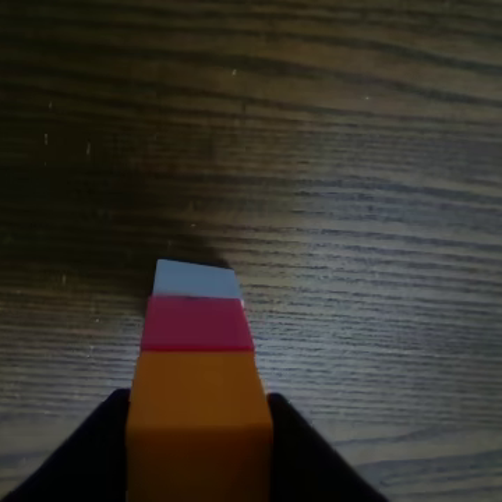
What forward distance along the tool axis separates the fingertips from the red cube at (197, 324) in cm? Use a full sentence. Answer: Along the tool axis, the red cube at (197, 324) sits beyond the tool tip by 2.3cm.
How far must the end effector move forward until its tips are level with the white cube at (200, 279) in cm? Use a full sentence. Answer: Projected onto the approach axis, the distance from the fingertips to the white cube at (200, 279) comes to 5.1cm.
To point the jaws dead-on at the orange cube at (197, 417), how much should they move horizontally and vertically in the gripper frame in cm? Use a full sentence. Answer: Aiming the tool tip at the orange cube at (197, 417) without moving forward requires 0.2cm to the right and 1.3cm up.
